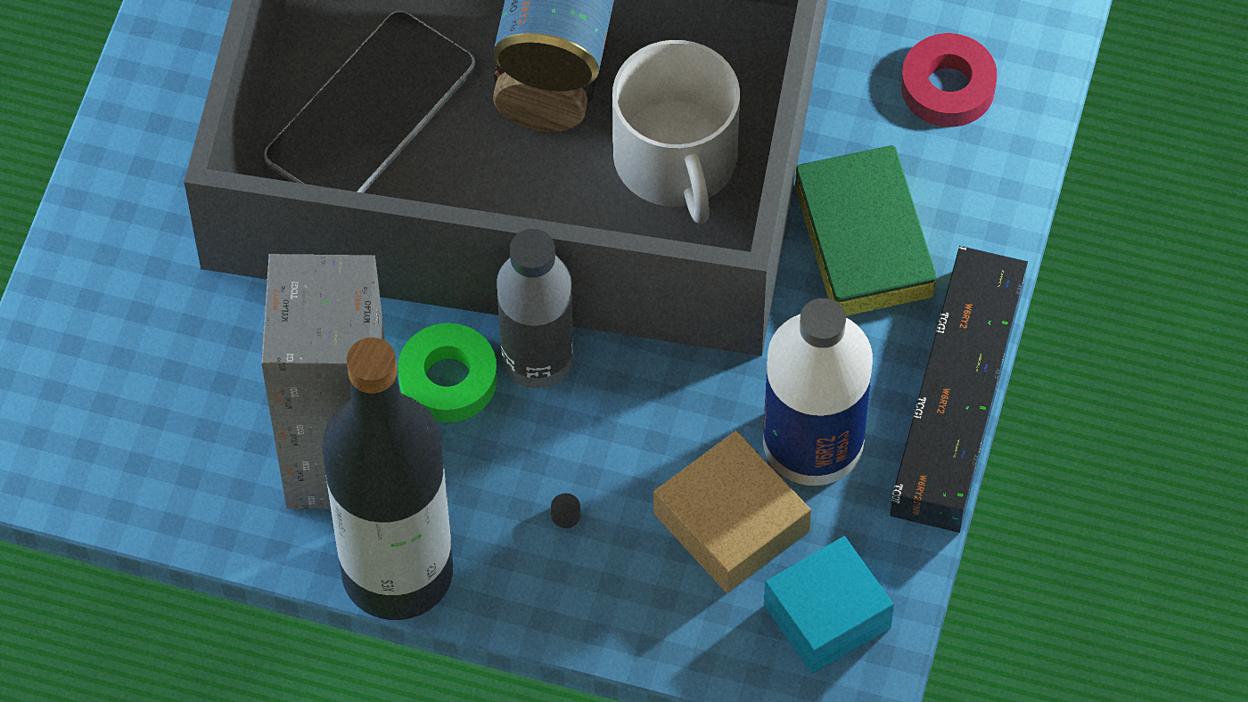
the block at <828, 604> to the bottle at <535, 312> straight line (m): 0.28
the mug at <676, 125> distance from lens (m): 2.94
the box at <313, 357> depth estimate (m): 2.62
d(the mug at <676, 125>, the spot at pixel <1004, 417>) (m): 1.02
